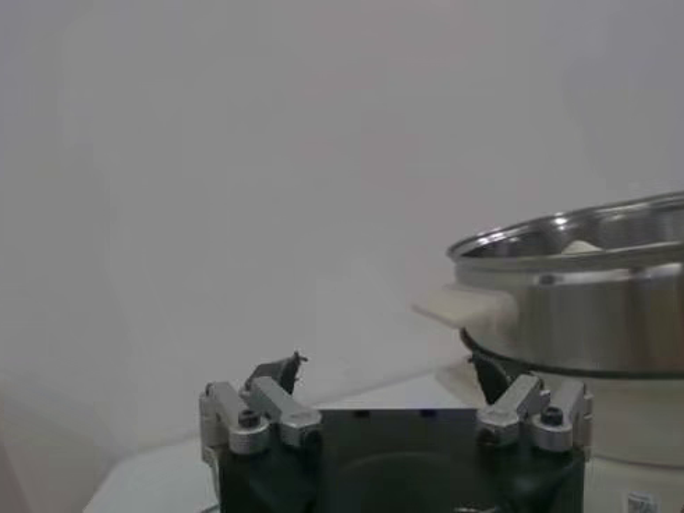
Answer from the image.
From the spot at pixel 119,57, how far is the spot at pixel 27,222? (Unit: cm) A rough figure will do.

25 cm

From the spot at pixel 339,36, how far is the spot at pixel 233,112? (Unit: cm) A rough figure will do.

18 cm

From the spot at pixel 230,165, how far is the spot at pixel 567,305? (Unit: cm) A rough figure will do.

51 cm

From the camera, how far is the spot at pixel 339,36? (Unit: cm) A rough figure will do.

65 cm

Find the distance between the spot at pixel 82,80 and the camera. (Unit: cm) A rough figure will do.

61 cm

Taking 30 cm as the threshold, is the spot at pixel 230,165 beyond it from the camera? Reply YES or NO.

YES

